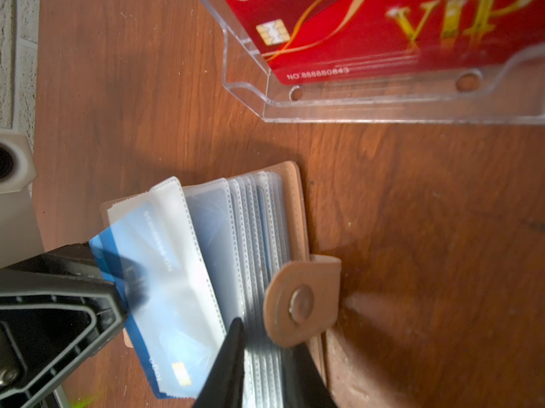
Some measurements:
Estimate the camera's range to the blue credit card located at column 107, row 249. A rough figure will do. Reply in plain English.
It's about 0.12 m away.

Estimate the camera's range to the point at column 102, row 73. A rough figure will do. Reply in plain English.
It's about 0.22 m away.

Estimate the camera's range to the point at column 421, row 299. A rough figure will do. Reply in plain English.
It's about 0.08 m away.

Estimate the camera's range to the point at column 117, row 271. A rough figure will do. Reply in plain English.
It's about 0.12 m away.

Estimate the camera's range to the point at column 516, row 266. A rough figure will do. Reply in plain English.
It's about 0.07 m away.

